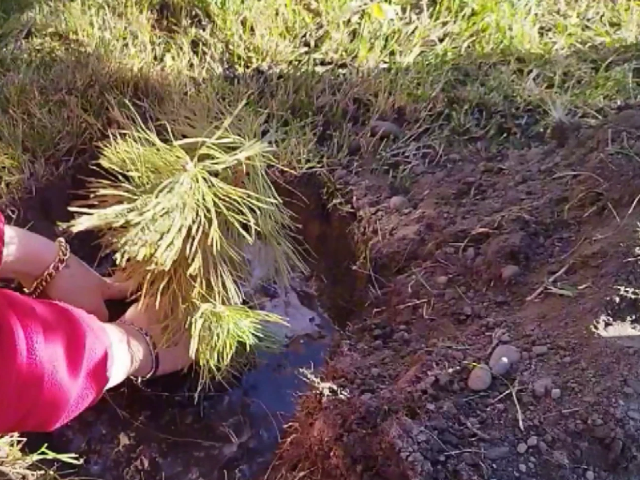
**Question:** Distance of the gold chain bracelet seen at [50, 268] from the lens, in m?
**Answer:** 1.48 meters

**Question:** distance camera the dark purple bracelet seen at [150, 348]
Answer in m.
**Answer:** 1.46 meters

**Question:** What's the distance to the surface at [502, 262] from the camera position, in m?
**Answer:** 1.44 meters

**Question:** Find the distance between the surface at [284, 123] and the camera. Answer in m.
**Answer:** 1.66 meters

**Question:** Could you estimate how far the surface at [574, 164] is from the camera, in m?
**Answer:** 1.50 meters

